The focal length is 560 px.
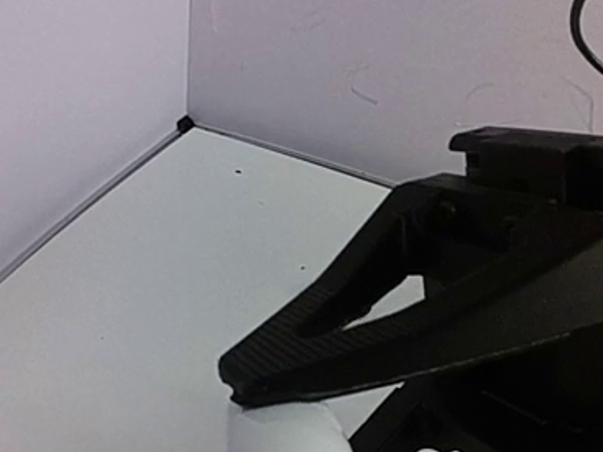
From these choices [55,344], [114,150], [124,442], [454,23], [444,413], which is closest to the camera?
[444,413]

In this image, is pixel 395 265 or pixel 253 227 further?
pixel 253 227

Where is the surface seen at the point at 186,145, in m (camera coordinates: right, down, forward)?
(-0.183, -0.129, 0.875)

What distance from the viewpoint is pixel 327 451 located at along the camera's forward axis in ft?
0.266

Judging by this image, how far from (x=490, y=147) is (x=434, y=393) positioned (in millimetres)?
74

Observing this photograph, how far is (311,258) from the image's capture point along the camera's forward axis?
682 millimetres

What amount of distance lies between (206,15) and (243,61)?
97mm

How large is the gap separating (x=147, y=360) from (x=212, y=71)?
1.726ft

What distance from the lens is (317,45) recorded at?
2.627 feet

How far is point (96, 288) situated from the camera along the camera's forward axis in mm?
604

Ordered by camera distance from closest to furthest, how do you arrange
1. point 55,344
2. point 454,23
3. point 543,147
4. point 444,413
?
1. point 543,147
2. point 444,413
3. point 55,344
4. point 454,23

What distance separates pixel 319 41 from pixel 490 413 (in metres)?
0.729

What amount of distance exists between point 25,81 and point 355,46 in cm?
45.2

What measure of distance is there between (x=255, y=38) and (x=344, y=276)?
0.777 meters

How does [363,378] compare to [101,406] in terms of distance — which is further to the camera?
[101,406]

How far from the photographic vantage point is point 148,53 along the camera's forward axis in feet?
2.556

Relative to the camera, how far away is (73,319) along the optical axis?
563 millimetres

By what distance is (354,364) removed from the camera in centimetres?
9.4

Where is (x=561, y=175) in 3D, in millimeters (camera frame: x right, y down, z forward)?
(60, -13, 120)

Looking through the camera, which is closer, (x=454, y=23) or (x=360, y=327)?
(x=360, y=327)

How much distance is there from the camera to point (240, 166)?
32.99 inches

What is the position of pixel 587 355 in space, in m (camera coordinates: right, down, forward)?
(0.068, 0.030, 0.118)

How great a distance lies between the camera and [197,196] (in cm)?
76.4
